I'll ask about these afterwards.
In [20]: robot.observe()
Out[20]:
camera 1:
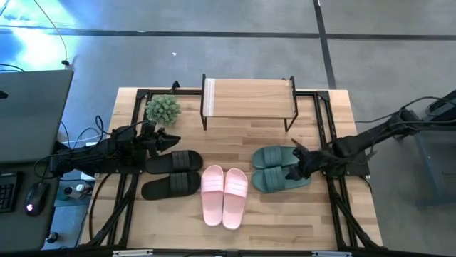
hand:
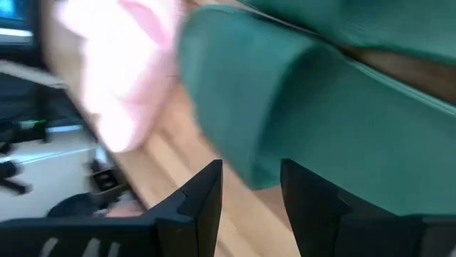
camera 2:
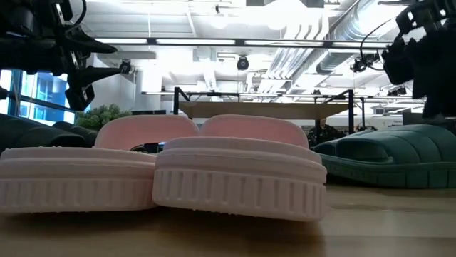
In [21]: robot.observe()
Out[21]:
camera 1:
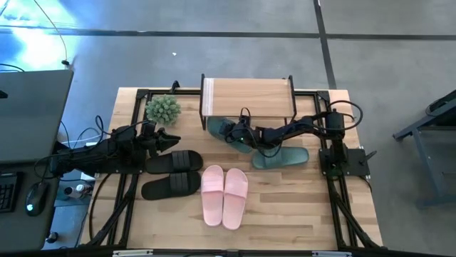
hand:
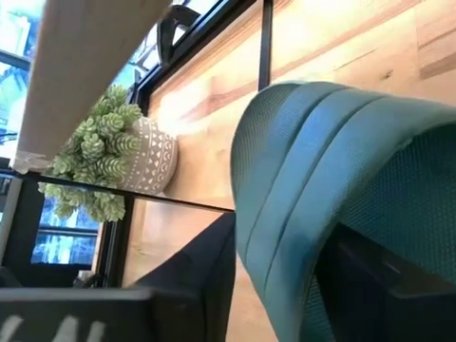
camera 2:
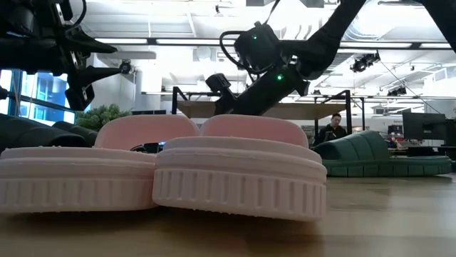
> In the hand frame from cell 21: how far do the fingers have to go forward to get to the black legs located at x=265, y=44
20 cm
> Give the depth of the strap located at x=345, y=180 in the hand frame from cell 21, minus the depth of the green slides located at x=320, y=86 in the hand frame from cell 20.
-6 cm
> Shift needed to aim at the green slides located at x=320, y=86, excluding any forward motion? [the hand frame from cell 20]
5 cm to the right / 3 cm up
